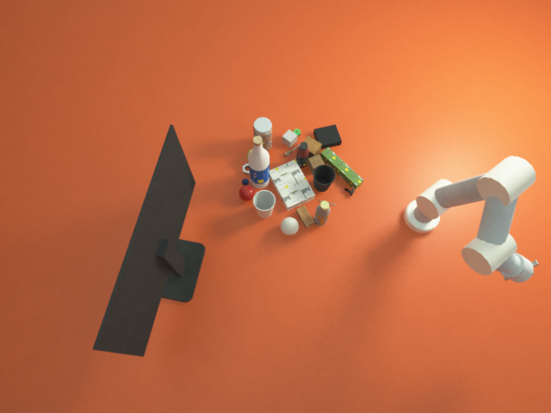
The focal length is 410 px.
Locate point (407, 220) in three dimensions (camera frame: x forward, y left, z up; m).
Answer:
(1.542, -0.496, -0.053)

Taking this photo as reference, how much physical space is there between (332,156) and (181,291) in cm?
77.1

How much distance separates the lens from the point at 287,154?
1.661m

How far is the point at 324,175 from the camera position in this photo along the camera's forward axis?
5.268 ft

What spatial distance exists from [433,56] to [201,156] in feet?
3.764

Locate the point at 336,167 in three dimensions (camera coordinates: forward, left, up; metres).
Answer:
(1.612, -0.238, 0.154)

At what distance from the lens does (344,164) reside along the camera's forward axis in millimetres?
1615

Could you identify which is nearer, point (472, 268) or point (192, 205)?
point (472, 268)

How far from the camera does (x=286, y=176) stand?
63.07 inches

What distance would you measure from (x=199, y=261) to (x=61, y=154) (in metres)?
0.739

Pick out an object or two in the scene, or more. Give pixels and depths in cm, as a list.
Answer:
- block (305,217): 154.2 cm
- monitor (154,257): 121.7 cm
- cup (323,177): 162.1 cm

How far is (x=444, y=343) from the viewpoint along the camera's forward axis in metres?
1.401

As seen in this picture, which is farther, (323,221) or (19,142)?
(19,142)

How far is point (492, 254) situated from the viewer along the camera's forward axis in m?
1.104

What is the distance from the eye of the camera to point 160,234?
1233 mm

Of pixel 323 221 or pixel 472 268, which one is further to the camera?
pixel 323 221

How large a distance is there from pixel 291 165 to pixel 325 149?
15.2cm

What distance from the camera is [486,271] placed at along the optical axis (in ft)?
3.702
